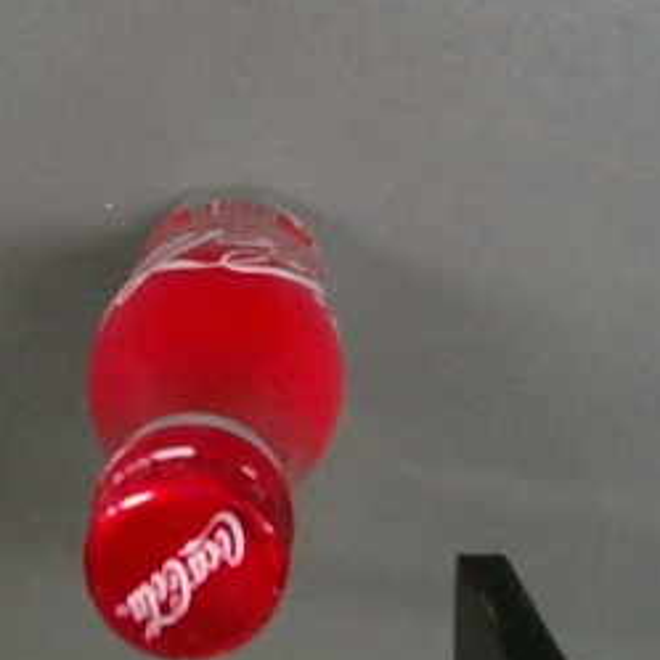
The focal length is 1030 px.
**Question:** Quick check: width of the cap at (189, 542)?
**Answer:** 2.4 cm.

